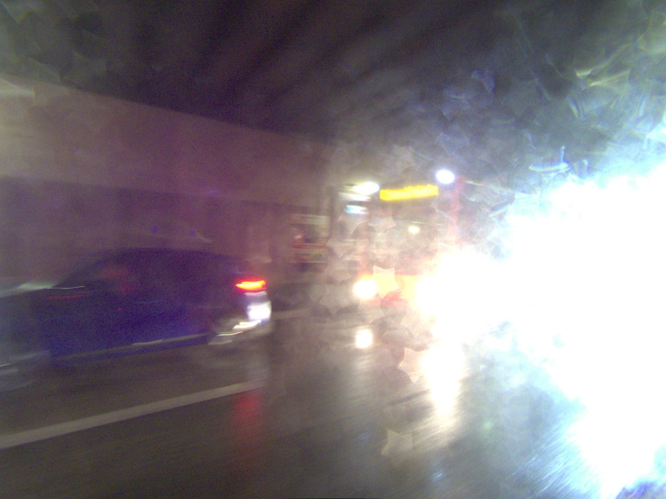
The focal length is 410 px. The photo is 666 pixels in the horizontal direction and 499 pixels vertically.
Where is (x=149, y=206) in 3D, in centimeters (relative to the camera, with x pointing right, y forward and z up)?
(-454, 1025, 102)

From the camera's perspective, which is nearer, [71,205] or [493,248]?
[493,248]

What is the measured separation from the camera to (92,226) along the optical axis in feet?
31.3

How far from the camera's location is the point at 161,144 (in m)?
10.4

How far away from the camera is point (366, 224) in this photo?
9224mm

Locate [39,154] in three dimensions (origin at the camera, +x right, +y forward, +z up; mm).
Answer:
(-6285, 8876, 1966)

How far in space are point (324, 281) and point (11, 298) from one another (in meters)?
9.82

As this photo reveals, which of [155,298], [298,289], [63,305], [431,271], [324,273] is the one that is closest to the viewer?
[63,305]

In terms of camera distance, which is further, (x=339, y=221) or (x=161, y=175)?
(x=339, y=221)

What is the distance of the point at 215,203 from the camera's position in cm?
1129

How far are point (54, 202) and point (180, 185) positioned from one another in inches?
110

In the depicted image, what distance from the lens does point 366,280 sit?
9178 mm

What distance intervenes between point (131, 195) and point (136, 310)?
19.6 feet

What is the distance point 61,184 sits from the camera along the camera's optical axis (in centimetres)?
913

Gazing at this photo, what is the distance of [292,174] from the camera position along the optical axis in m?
12.7

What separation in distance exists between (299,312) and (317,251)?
182 inches

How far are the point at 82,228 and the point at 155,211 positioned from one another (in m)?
1.63

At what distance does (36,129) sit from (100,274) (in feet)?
19.9

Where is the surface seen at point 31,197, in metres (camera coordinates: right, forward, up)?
(-6.41, 8.81, 1.06)

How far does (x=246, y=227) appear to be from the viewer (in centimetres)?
1180

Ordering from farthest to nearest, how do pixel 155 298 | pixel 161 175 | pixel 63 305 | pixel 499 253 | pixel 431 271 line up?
pixel 161 175 > pixel 499 253 > pixel 431 271 > pixel 155 298 > pixel 63 305

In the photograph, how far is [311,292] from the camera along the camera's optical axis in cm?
1164

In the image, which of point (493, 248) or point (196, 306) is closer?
point (196, 306)
